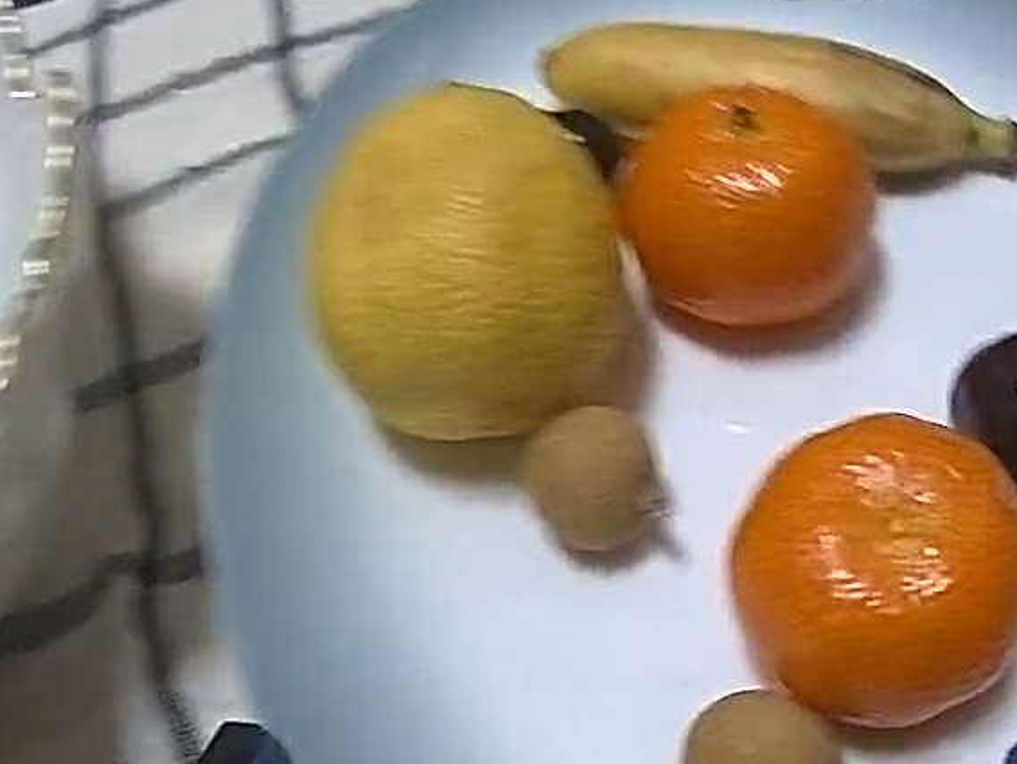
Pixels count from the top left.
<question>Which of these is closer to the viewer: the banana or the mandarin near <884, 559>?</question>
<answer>the mandarin</answer>
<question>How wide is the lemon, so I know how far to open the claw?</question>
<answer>0.050 metres</answer>
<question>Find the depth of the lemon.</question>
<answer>0.166 metres</answer>
